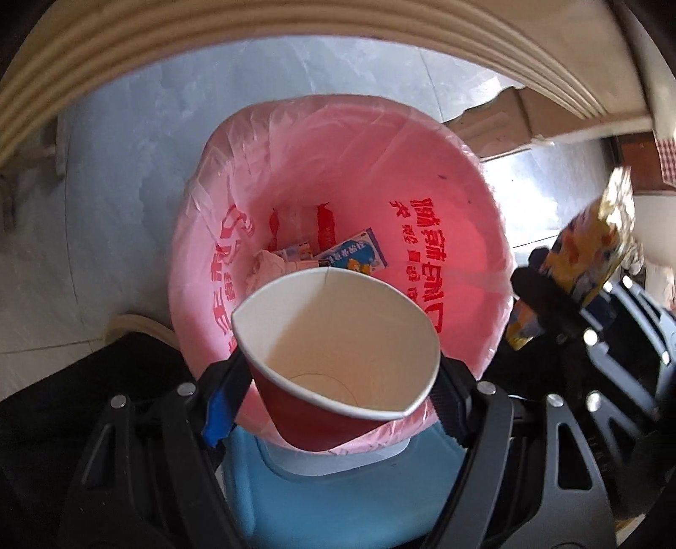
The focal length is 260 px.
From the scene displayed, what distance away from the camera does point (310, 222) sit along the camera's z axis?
1.310 ft

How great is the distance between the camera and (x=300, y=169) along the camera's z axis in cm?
21.4

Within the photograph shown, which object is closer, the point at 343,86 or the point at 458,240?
the point at 458,240

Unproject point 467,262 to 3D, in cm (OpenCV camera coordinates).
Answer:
(12.5, -0.9, 22.8)

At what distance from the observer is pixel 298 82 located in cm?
37.9

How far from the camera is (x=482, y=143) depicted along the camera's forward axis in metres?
0.252

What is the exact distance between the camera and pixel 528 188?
589mm

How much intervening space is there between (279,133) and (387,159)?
10.6 cm

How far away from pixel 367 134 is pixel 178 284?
0.520ft

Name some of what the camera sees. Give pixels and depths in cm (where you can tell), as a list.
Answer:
- blue carton [359, 253]: 36.4 cm
- wrapper [592, 253]
- red paper cup [338, 350]: 12.6 cm
- pink bag [444, 178]: 20.0 cm

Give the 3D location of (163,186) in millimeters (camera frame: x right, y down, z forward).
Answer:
(-283, -138, 336)

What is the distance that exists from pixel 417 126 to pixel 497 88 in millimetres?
750

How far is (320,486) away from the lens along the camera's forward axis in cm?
22.6

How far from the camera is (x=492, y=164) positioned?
0.529 metres

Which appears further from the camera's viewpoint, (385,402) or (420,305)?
(420,305)

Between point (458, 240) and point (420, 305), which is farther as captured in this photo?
point (420, 305)

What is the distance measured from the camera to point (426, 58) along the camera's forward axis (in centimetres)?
45.5

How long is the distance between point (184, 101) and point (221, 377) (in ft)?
1.549
